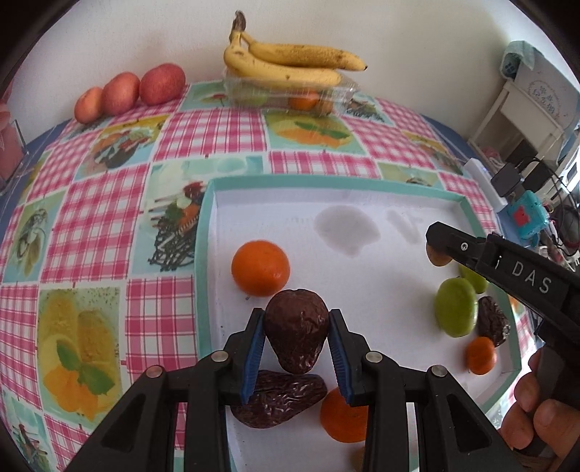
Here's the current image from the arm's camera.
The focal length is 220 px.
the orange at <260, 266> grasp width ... 4 centimeters
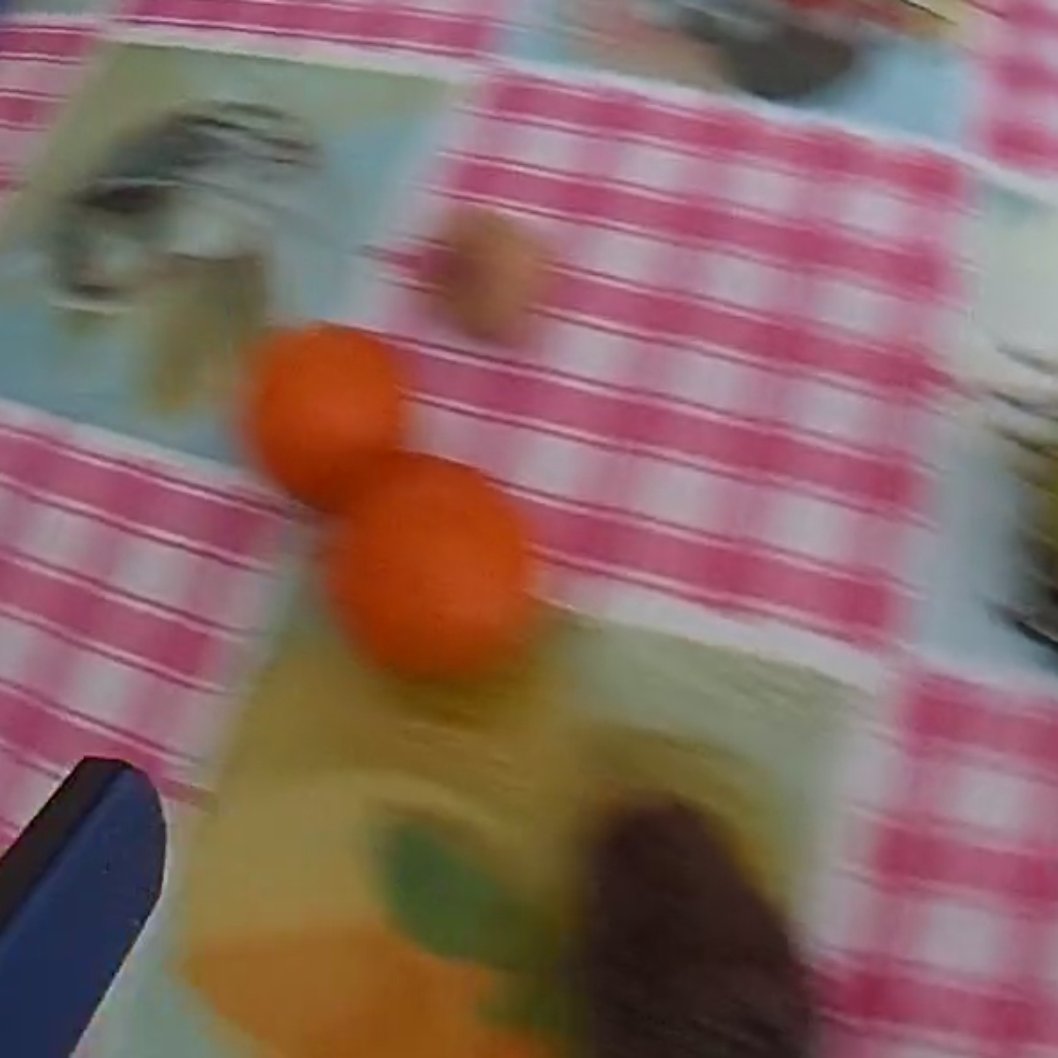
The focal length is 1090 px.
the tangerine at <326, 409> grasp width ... 3 centimeters
